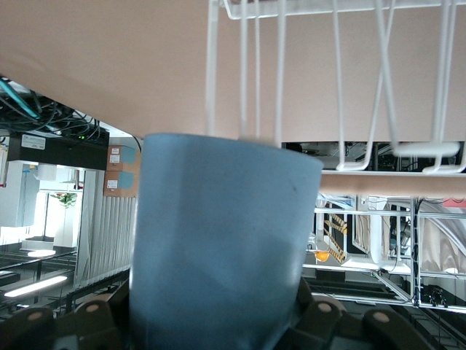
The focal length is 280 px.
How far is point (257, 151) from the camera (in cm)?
11.1
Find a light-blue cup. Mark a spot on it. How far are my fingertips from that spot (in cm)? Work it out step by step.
Where the fingertips would meet: pixel (217, 284), depth: about 16.4 cm
Light-blue cup: pixel (226, 207), depth: about 11.1 cm
Ahead = object depth - fingertip depth = 11.1 - 16.4 = -5.3 cm
Right of the fingertips: about 0.7 cm
Down from the fingertips: about -5.1 cm
Total distance = sqrt(ahead^2 + right^2 + down^2) = sqrt((-5.3)^2 + 0.7^2 + (-5.1)^2) = 7.4 cm
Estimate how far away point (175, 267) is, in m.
0.116
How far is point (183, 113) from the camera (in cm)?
61.4
